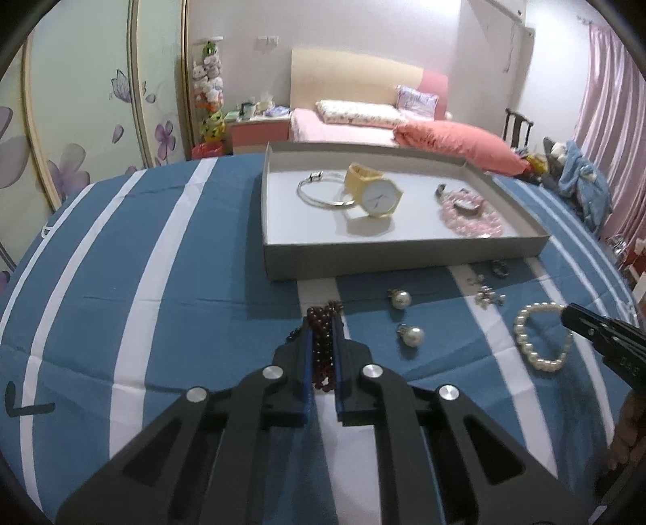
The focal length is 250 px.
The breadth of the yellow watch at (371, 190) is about 3.5 cm.
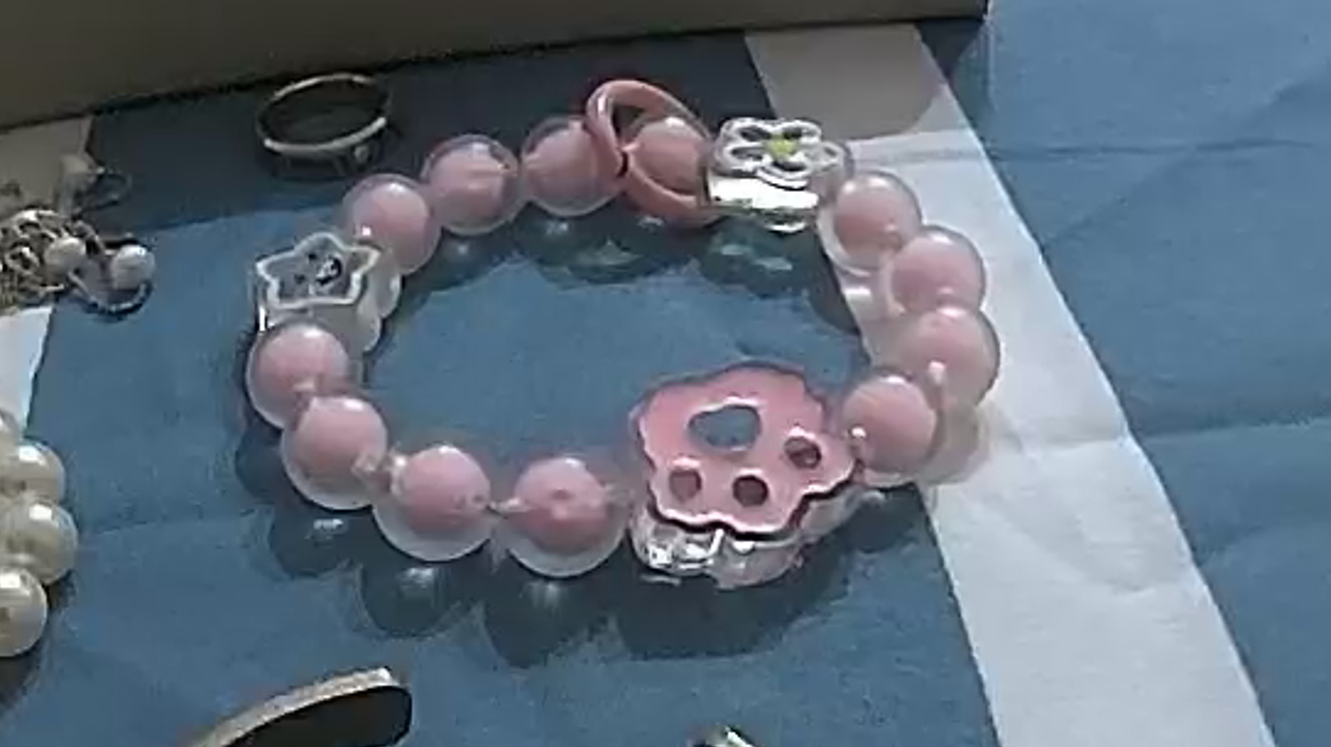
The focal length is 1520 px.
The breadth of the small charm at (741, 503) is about 2.2 cm.
